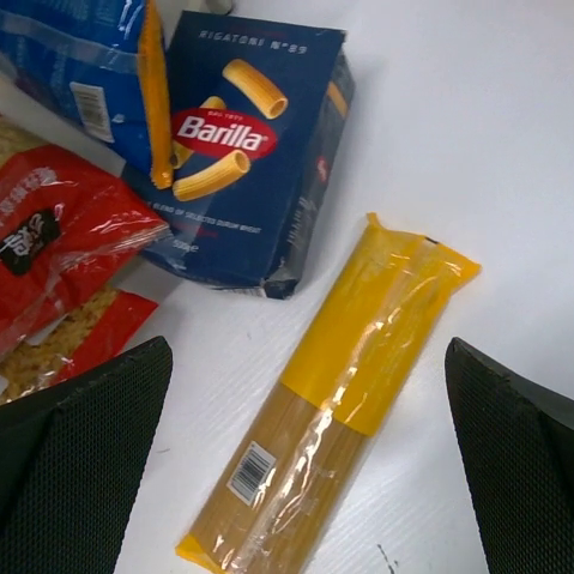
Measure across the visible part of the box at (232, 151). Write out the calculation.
Actual size ≈ 20.1 cm
Edges: (196, 279), (270, 23)
Size in the image = √((270 − 196)² + (279 − 23)²) = 266 px
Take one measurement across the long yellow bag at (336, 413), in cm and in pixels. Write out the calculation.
Actual size ≈ 7.8 cm
Edges: (279, 381), (373, 435)
Size in the image = √((373 − 279)² + (435 − 381)²) = 108 px
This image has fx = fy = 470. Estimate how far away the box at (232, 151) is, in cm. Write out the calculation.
Distance from the camera = focal length × actual size / size in the image = 470 × 20.1 / 266 = 35.5 cm
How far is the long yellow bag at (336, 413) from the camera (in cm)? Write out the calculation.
Distance from the camera = focal length × actual size / size in the image = 470 × 7.8 / 108 = 33.9 cm
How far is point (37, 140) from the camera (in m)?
0.331
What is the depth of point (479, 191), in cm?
36.6
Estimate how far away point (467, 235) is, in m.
0.361
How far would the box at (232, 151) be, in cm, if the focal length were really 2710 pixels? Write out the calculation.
Distance from the camera = focal length × actual size / size in the image = 2710 × 20.1 / 266 = 204.8 cm
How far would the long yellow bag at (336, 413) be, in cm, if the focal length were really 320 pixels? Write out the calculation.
Distance from the camera = focal length × actual size / size in the image = 320 × 7.8 / 108 = 23.1 cm
